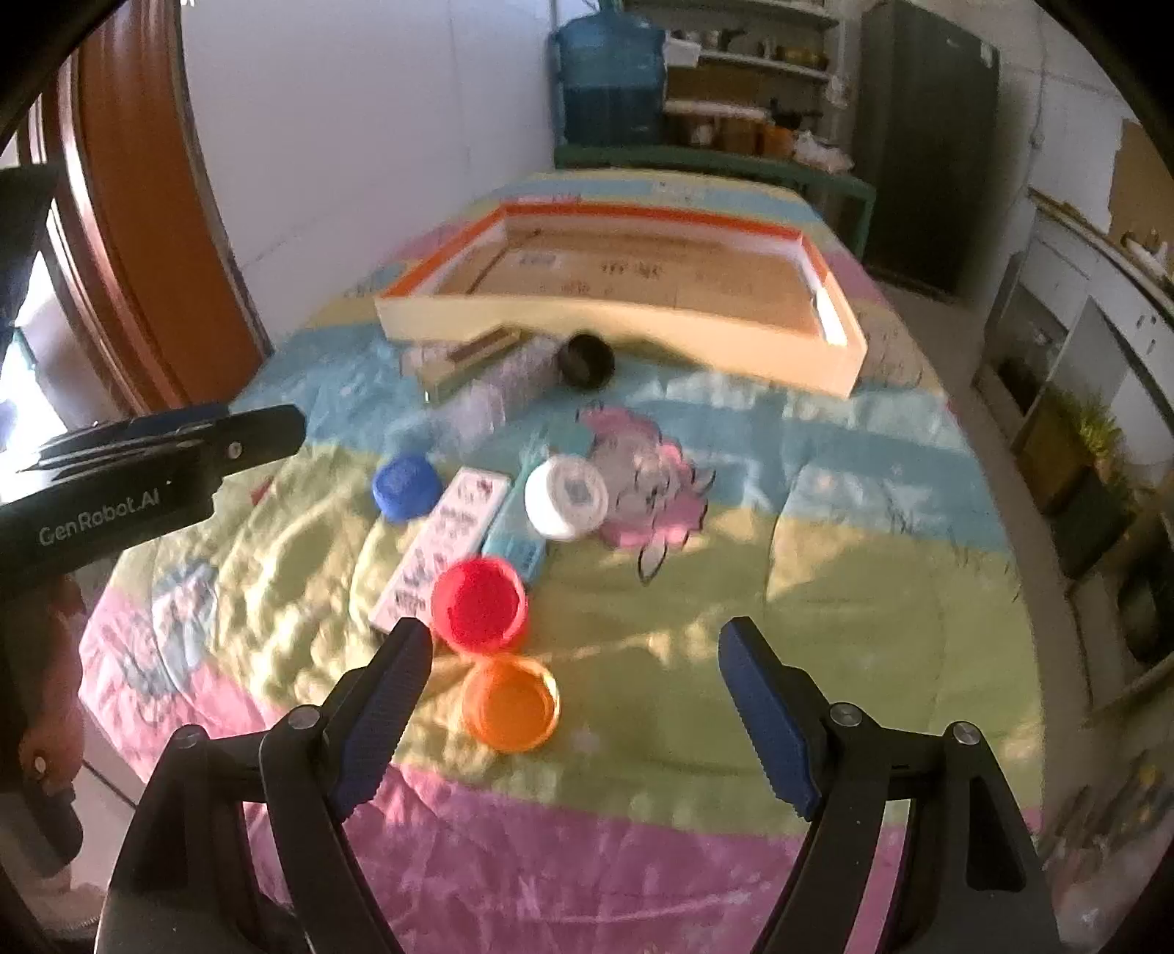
Operator: Viewed upside down, would the black cap located at (x=584, y=357) look lower in the photo than the red cap located at (x=478, y=604)?
Robot: Yes.
Operator: If the two objects were slid sideways until they lined up along the camera's line of sight, which would block the other from view, the black cap located at (x=584, y=357) or the red cap located at (x=478, y=604)?
Robot: The red cap.
